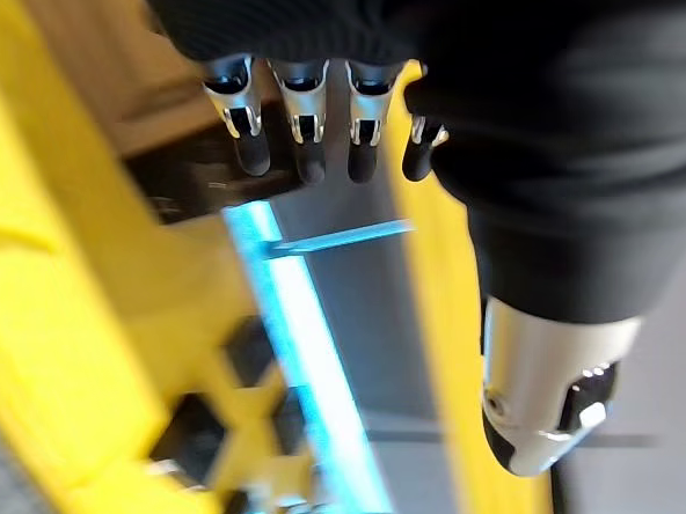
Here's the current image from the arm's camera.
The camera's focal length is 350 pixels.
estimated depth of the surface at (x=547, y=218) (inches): 2.2
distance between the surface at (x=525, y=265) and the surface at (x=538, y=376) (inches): 1.4
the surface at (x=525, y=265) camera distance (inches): 2.6
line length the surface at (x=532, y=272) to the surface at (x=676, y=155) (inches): 1.1
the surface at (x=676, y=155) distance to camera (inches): 1.9
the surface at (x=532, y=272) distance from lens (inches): 2.6
